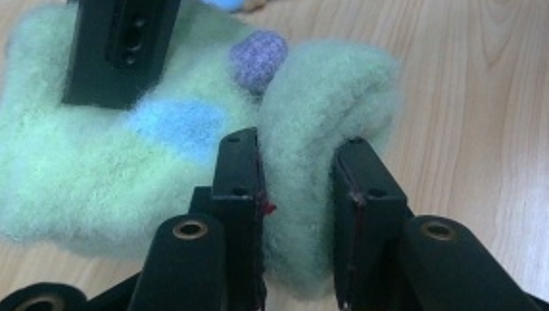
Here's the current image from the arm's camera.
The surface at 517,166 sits 0.218 m from the camera.
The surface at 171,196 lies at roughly 0.088 m from the camera.
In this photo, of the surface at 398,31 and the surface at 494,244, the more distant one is the surface at 398,31.
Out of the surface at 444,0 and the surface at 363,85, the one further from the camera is the surface at 444,0.
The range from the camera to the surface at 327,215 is 0.089 m.
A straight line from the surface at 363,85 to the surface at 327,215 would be 0.029 m long.
